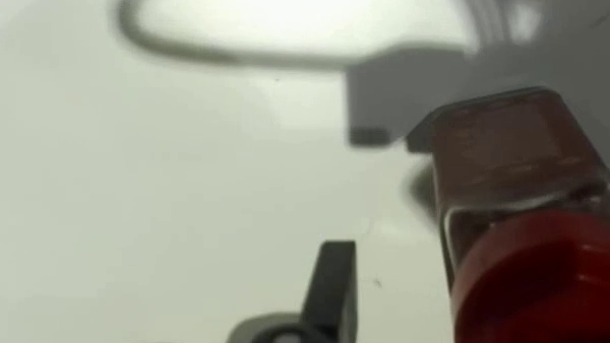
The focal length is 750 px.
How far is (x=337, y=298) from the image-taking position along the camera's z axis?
0.13 m

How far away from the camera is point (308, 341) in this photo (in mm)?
117

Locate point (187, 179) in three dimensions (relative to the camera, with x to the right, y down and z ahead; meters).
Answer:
(-0.039, 0.003, 0.263)

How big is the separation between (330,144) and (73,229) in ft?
0.32

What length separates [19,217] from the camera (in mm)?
278

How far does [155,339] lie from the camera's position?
0.29m

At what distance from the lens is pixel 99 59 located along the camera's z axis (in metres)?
0.25

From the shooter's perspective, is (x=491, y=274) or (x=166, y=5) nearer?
(x=491, y=274)

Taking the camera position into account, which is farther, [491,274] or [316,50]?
[316,50]

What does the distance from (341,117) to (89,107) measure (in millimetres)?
82

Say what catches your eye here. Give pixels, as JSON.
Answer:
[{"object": "spice jar", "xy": [516, 149]}]

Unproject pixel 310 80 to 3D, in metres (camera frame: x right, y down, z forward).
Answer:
(0.002, -0.029, 0.243)

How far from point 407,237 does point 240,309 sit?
0.222 ft

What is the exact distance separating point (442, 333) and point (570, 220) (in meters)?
0.17

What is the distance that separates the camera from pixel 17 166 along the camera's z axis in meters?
0.27

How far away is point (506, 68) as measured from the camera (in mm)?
232

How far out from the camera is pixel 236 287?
277mm

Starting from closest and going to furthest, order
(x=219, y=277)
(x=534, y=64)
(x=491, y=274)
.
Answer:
(x=491, y=274) → (x=534, y=64) → (x=219, y=277)
